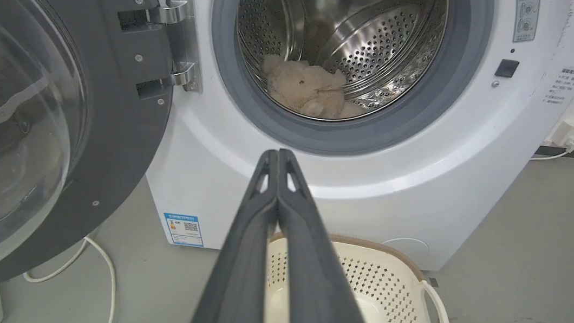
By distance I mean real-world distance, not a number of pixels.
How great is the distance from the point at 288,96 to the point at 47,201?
1.421 feet

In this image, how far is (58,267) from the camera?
0.576 metres

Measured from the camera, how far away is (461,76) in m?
0.350

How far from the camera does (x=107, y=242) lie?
24.82 inches

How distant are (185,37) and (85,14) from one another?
0.382 ft

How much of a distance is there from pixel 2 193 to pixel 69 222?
0.076m

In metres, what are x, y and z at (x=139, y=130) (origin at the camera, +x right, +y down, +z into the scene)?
(-0.187, -0.040, 0.333)

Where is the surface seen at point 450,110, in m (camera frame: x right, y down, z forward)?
(0.237, -0.074, 0.385)

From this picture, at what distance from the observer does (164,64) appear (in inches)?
12.31

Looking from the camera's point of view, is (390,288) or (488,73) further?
(390,288)

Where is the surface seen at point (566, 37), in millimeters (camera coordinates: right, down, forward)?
(329, -145, 295)

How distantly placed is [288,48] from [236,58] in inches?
15.75

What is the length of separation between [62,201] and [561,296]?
100.8 cm

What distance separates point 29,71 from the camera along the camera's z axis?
207 millimetres

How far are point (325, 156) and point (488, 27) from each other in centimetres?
27.2

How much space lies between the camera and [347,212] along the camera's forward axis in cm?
49.3

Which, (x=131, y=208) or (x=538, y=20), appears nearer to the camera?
(x=538, y=20)

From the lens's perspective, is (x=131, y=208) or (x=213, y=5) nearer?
(x=213, y=5)

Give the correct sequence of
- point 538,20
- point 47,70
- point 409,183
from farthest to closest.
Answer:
point 409,183, point 538,20, point 47,70

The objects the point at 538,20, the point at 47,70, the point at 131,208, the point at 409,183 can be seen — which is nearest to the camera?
the point at 47,70

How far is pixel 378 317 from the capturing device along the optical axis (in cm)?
54.1

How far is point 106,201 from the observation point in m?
0.354

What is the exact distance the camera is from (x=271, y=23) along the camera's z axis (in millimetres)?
648
